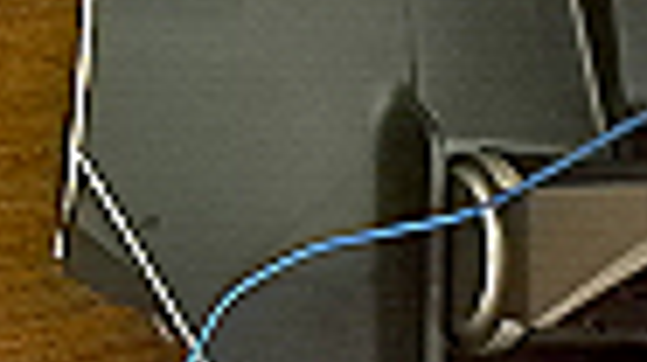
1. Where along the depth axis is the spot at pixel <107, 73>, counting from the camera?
I'd estimate 40.3 cm.
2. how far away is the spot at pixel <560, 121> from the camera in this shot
The depth is 52.1 cm.
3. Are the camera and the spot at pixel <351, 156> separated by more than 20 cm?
Yes.
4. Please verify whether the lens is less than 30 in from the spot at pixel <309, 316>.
Yes.
